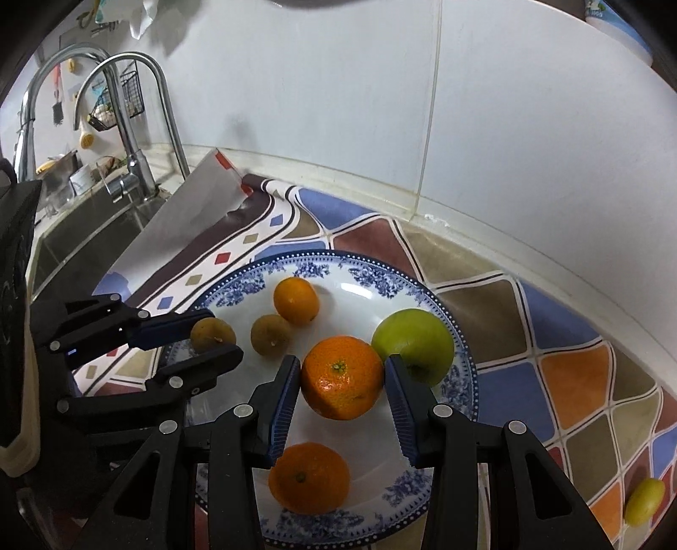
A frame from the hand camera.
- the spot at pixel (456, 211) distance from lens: 0.189 m
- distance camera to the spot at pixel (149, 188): 0.379 m
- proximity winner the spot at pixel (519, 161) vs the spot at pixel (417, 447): the spot at pixel (417, 447)
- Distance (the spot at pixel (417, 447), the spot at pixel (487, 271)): 0.152 m
